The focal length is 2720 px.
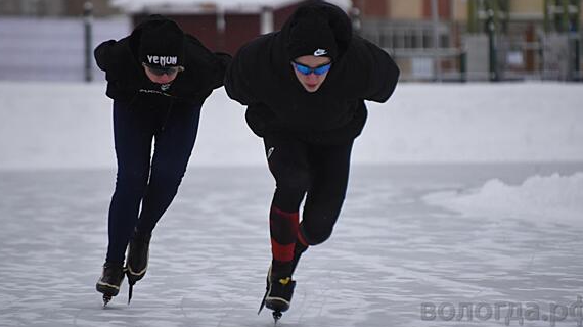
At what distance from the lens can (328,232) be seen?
45.2 ft

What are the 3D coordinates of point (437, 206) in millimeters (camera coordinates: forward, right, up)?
(27408, 1467, -437)

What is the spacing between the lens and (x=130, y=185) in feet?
47.0

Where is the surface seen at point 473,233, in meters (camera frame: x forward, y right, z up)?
(22.27, 1.48, -0.57)

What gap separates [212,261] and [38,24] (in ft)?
168

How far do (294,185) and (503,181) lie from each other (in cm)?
1969

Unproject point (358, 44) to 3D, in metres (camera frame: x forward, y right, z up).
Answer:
(12.97, 0.32, 0.57)

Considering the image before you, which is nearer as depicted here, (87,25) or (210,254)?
(210,254)

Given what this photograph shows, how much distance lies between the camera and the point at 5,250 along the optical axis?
66.5ft

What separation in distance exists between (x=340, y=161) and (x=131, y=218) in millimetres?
1337

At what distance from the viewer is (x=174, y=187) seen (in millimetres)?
14757

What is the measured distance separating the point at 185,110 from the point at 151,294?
151 cm

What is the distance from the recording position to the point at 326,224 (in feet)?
44.9

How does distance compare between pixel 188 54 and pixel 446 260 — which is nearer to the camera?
pixel 188 54

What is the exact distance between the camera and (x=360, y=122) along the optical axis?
1350 centimetres

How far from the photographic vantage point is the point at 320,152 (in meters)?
13.6

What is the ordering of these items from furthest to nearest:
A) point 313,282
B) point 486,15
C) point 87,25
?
1. point 486,15
2. point 87,25
3. point 313,282

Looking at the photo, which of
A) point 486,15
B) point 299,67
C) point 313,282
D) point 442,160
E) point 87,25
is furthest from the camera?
point 486,15

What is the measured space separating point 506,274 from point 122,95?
3.71 m

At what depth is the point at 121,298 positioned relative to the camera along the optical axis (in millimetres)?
15219

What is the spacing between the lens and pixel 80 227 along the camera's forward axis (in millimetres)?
24140

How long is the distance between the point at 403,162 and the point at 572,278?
2649 centimetres

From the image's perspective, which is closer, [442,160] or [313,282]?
[313,282]
